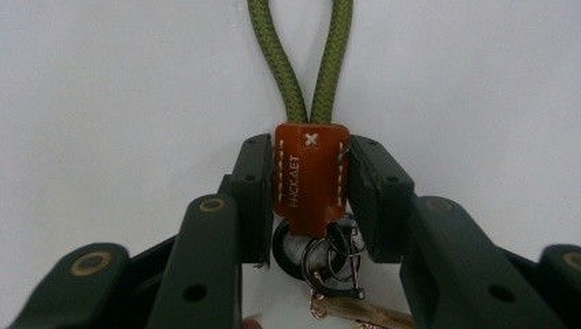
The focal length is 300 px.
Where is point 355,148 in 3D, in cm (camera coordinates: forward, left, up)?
(9.2, -2.0, 0.5)

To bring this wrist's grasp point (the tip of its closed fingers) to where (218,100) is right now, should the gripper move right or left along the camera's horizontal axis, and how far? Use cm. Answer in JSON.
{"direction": "left", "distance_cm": 3.1}

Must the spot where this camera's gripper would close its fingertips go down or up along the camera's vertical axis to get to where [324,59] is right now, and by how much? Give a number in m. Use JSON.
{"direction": "up", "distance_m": 0.032}

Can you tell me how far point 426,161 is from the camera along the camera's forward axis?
4.47 inches

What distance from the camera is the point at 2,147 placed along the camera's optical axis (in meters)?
0.109

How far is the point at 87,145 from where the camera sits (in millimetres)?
110

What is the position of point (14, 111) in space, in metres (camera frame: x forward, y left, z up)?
(0.107, 0.100, 0.019)

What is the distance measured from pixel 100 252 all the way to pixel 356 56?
0.316 feet

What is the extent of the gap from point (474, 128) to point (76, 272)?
0.128 m

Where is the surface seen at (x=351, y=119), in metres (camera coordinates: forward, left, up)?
(0.110, -0.023, 0.017)

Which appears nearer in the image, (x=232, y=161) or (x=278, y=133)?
(x=278, y=133)

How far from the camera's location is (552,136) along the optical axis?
113 millimetres

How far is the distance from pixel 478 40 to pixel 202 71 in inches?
3.94

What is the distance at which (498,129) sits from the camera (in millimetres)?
112

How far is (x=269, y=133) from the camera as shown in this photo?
4.40 inches

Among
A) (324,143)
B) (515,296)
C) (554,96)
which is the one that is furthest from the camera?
(554,96)

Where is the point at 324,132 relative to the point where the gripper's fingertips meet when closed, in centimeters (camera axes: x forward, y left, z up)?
(-1.9, -0.5, 0.5)

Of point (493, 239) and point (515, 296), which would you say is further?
point (493, 239)

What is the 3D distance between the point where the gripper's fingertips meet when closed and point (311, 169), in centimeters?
1.8

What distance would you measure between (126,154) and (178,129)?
0.86 inches

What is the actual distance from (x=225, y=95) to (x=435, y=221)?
7.9cm

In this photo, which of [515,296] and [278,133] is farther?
[278,133]

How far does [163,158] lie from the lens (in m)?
0.111

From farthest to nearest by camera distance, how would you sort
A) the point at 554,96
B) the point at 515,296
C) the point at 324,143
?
the point at 554,96
the point at 324,143
the point at 515,296

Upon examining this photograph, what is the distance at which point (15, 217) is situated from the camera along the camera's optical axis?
0.113m

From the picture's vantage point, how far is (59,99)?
0.107 meters

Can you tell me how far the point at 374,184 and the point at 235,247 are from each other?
0.039m
